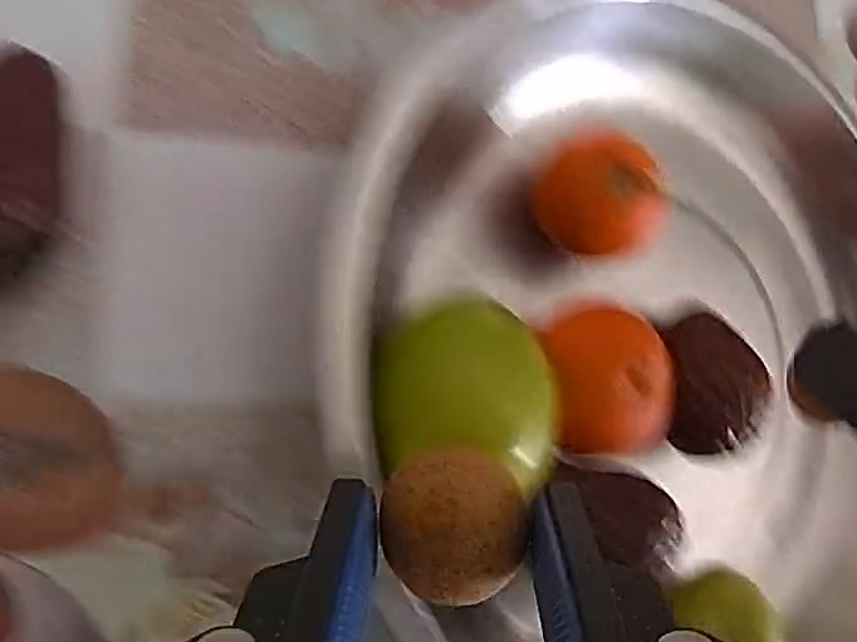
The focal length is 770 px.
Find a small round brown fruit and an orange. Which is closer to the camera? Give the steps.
Small round brown fruit: at (456, 516), depth ≈ 11.7 cm
Orange: at (610, 358), depth ≈ 17.7 cm
Compare the depths: 11.7 < 17.7
Closer: small round brown fruit
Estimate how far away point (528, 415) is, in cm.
15.7
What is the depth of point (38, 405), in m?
0.147
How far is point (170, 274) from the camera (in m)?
0.165
